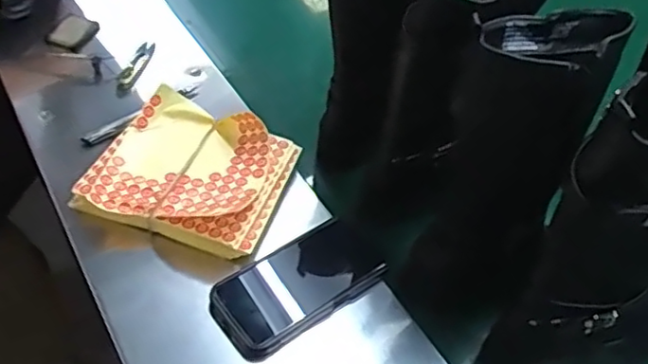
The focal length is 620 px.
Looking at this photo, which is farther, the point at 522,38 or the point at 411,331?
the point at 411,331

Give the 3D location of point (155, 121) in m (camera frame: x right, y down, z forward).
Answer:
(-0.181, -0.065, 0.665)

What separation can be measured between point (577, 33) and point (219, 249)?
36.1 cm

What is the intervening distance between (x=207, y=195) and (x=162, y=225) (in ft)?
0.17

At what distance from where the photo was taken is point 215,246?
1.926ft

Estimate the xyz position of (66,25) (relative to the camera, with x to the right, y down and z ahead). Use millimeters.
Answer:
(-329, -200, 790)

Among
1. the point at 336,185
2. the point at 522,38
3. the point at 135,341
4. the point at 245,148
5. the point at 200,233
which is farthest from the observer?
the point at 336,185

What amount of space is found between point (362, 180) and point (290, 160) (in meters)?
0.10

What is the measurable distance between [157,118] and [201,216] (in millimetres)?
141

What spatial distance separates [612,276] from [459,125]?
0.572 ft

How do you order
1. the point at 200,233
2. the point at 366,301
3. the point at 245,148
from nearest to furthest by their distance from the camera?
the point at 200,233
the point at 245,148
the point at 366,301

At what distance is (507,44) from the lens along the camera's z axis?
452 mm

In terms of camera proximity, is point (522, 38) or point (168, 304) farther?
point (168, 304)

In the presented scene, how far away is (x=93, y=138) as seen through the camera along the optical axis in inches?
26.94

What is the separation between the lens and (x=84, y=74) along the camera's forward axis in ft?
2.55

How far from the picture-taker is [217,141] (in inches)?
26.16

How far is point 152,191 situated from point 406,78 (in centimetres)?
27.1

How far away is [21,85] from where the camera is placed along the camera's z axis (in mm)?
799

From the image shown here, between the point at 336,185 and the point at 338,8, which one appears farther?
the point at 336,185

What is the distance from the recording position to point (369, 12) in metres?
0.58

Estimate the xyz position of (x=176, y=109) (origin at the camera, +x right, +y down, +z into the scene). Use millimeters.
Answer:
(-160, -79, 670)

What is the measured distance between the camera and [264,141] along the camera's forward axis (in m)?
0.66

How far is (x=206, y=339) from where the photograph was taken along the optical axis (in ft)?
1.74
